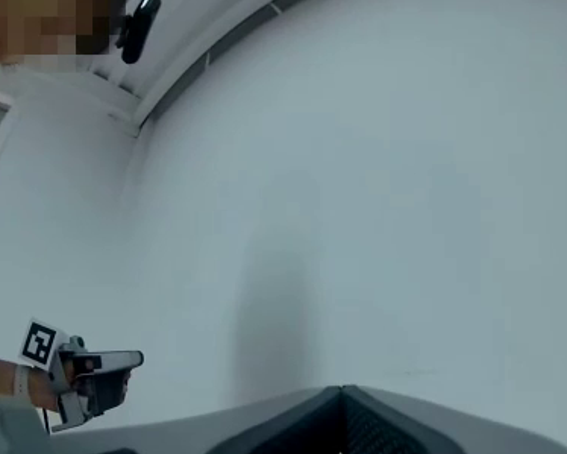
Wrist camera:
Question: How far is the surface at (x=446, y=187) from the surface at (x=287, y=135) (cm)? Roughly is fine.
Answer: about 48 centimeters

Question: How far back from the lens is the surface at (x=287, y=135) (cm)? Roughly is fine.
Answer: about 70 centimeters

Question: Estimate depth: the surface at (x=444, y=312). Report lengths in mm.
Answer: about 299 millimeters

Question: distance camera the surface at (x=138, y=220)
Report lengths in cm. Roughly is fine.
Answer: about 133 centimeters

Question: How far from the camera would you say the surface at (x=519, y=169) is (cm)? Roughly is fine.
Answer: about 29 centimeters

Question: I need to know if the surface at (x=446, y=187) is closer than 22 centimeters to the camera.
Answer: no

